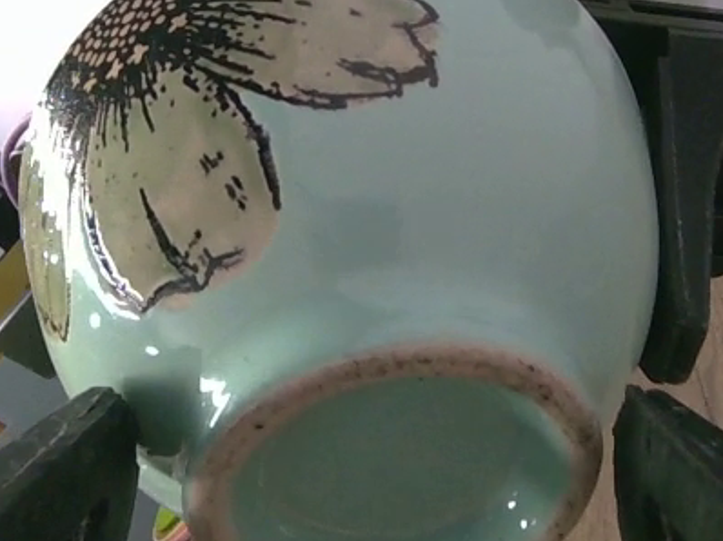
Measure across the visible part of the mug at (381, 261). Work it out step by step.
Physical span ≈ 9.7 cm
Edges: (28, 261), (656, 261)
Apparent span = 656 − 28 = 628 px
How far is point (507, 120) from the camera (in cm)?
9.3
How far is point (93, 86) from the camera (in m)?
0.10
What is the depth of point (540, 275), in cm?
9.0
